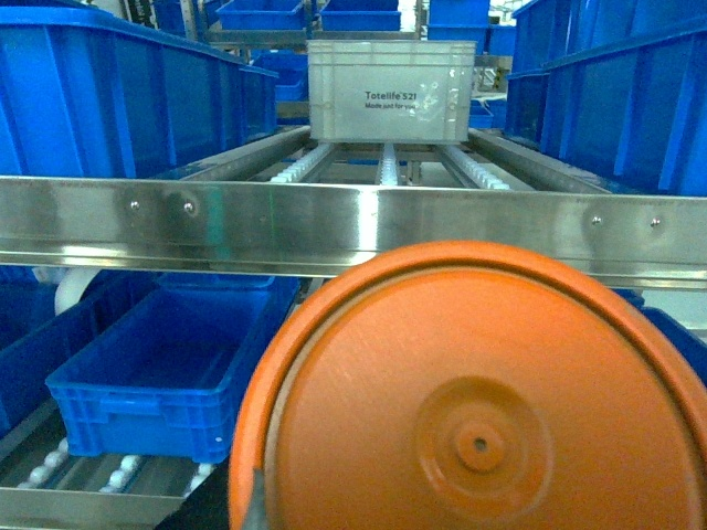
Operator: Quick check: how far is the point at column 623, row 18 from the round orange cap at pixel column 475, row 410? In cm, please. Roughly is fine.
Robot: 95cm.
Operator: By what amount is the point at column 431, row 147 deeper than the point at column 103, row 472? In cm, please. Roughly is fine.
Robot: 26cm.
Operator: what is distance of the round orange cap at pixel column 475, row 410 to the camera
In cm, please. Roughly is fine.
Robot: 10cm.
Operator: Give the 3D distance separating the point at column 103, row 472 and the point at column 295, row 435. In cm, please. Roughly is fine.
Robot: 91cm.
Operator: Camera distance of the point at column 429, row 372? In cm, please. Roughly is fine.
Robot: 11cm.
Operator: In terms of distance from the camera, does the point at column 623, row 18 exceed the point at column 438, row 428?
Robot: Yes.
